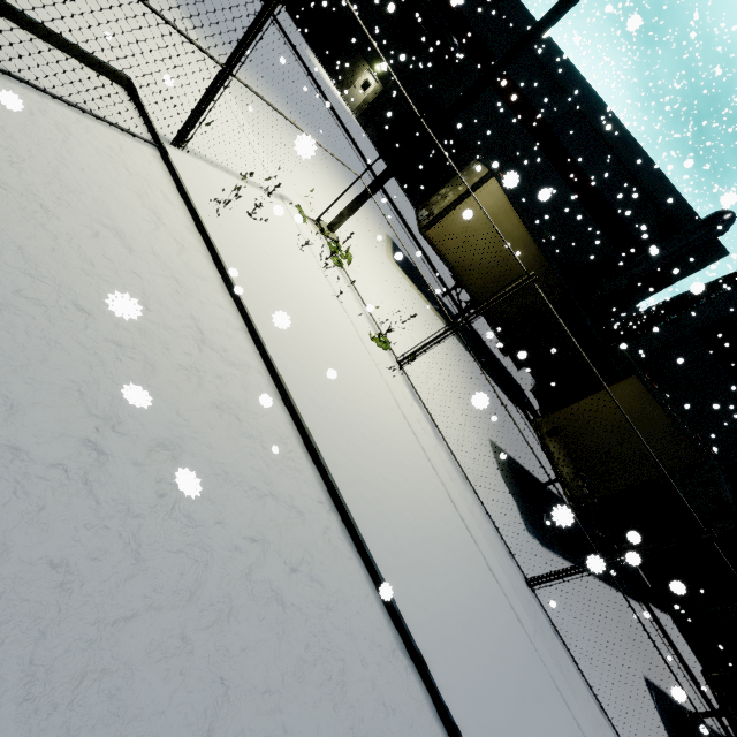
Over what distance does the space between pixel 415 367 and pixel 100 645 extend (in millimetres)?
7147

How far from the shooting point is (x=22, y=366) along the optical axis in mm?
2510

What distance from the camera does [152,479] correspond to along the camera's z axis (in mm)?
2777

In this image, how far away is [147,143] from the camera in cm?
504

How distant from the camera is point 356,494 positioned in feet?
14.0

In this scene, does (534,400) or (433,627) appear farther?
(534,400)

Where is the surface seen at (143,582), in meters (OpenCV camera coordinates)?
(-1.46, 1.39, 2.39)

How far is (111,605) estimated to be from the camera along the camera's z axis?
2.21 m

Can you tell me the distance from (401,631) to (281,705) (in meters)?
1.57

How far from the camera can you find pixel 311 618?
10.4 feet

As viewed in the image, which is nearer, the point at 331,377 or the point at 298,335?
the point at 331,377

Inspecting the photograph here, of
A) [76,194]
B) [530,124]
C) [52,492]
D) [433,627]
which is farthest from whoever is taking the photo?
[530,124]

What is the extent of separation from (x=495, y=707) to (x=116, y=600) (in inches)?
171

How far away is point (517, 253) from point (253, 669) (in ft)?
40.0

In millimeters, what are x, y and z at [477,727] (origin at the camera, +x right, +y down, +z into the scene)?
(1126, 3713, 3814)

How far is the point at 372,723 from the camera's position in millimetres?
3115

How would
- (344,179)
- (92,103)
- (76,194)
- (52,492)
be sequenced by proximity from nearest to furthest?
(52,492) → (76,194) → (92,103) → (344,179)

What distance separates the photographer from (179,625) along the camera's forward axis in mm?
2420

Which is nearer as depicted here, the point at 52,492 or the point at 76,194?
the point at 52,492

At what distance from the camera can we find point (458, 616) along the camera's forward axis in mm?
4578

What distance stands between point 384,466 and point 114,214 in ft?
14.1

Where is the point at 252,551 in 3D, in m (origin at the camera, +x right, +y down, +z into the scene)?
(-0.97, 1.53, 3.10)

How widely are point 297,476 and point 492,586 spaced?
3.81 metres
